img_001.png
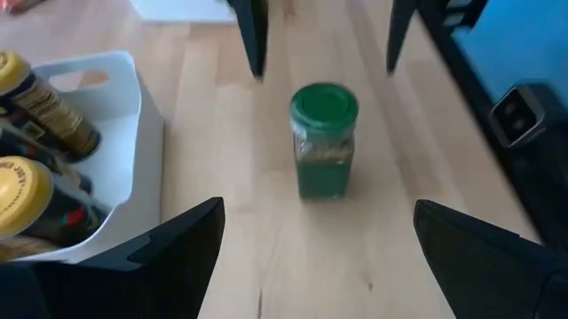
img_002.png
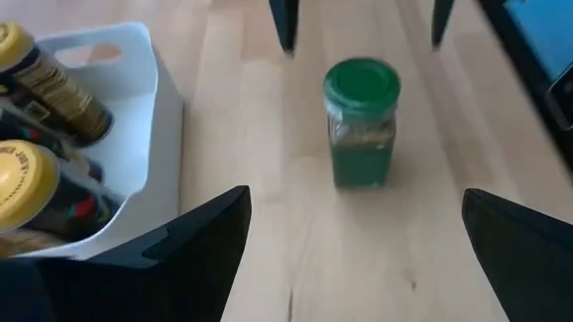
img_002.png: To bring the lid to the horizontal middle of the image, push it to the right.
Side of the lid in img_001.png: left.
